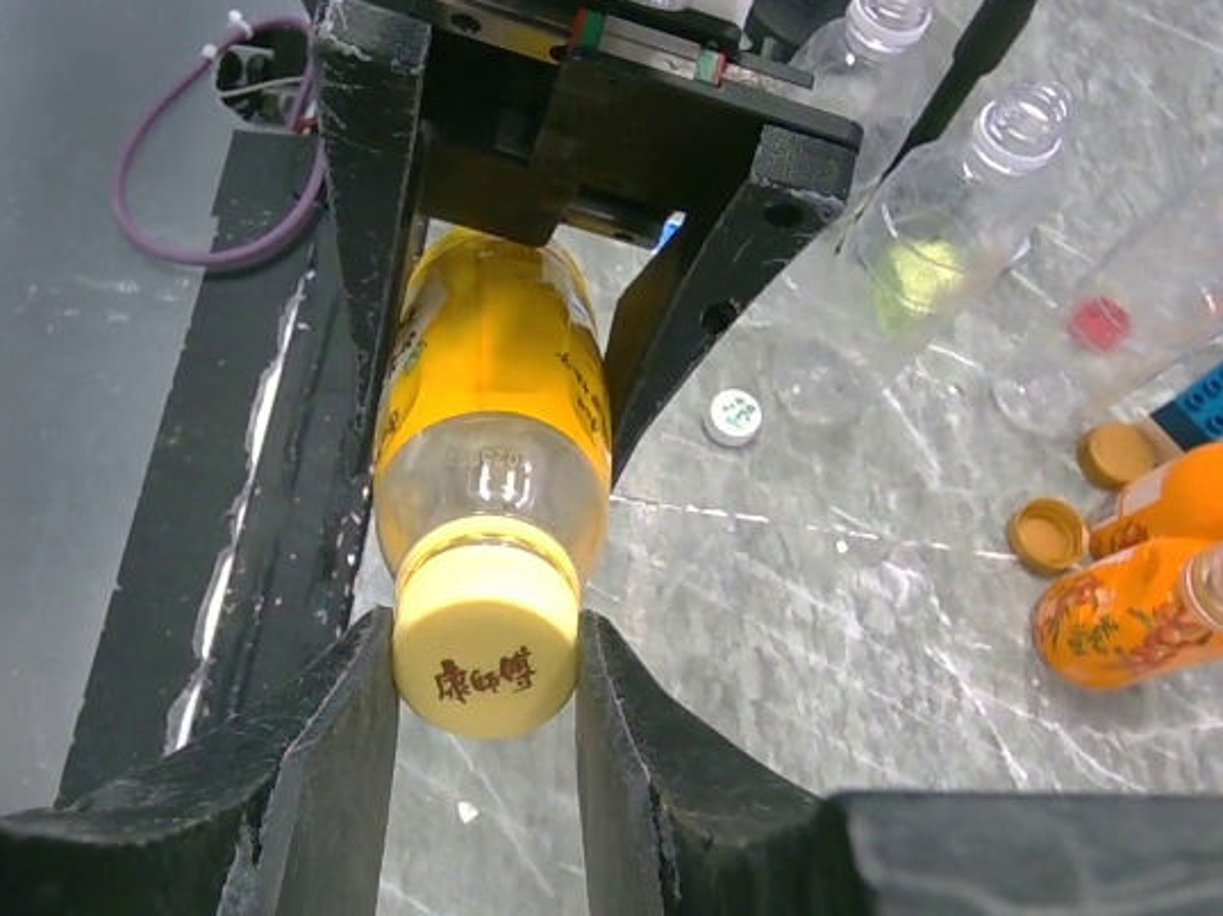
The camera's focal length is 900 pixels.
Q1. The juice bottle at (1178, 498) and the yellow cap at (487, 592): which is further from the camera?
A1. The juice bottle

Q2. How wide is the yellow cap at (487, 592) where the fingers would close on it?
A2. 2.7 centimeters

Q3. How far is the juice bottle at (1178, 498) away from the yellow cap at (487, 592)?
A3. 45.1 centimeters

